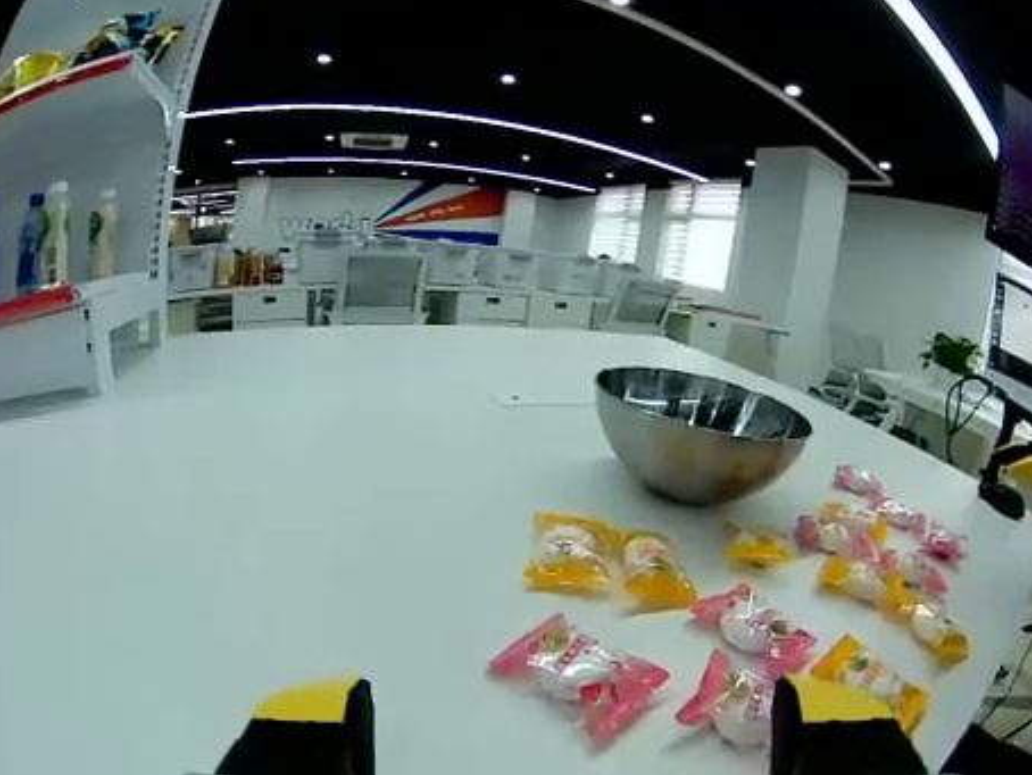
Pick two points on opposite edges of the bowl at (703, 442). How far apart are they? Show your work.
Real size: about 15.6 cm
Edge pixels: (600, 416), (790, 464)
Size in pixels = sqrt((790 - 600)^2 + (464 - 416)^2) = 196 px
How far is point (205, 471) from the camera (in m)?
0.331
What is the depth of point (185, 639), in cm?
17.7
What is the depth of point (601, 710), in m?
0.190
